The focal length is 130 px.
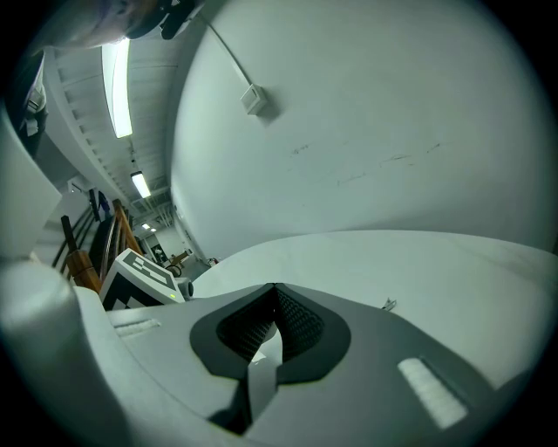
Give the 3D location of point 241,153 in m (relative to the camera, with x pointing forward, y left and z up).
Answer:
(0.569, 0.167, 0.327)

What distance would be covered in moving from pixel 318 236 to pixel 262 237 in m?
0.378

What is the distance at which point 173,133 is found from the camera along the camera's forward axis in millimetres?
1083

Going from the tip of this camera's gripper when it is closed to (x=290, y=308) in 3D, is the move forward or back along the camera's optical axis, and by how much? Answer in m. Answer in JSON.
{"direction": "back", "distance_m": 0.023}

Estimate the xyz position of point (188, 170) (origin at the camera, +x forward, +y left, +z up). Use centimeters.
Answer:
(115.6, 91.2, 53.3)

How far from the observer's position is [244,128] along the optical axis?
1.604ft

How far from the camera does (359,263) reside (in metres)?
0.262

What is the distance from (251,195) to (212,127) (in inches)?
19.00

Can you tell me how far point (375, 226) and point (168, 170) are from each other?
296.4cm

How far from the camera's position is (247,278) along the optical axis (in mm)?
418

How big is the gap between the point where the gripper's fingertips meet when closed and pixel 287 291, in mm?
19

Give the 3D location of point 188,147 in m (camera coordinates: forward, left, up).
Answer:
(0.945, 0.784, 0.659)

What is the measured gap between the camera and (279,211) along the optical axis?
1.920 feet

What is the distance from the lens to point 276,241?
2.088 ft

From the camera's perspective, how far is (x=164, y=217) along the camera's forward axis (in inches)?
130.24

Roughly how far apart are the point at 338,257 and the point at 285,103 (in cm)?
49.4

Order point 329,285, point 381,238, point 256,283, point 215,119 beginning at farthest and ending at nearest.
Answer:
1. point 215,119
2. point 256,283
3. point 381,238
4. point 329,285

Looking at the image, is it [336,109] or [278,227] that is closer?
[336,109]

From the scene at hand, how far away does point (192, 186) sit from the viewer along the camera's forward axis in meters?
1.263

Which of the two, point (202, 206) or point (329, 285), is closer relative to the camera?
point (329, 285)

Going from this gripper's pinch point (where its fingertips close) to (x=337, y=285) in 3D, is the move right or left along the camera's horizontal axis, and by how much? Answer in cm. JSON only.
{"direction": "right", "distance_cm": 12.8}

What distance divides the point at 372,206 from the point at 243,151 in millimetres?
560

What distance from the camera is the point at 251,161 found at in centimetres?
55.3

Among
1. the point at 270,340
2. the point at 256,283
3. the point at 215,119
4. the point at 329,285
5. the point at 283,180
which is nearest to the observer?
the point at 270,340

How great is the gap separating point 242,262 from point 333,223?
1.364 ft

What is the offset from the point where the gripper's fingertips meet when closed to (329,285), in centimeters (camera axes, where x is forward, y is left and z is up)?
(14.4, -11.5, -7.8)
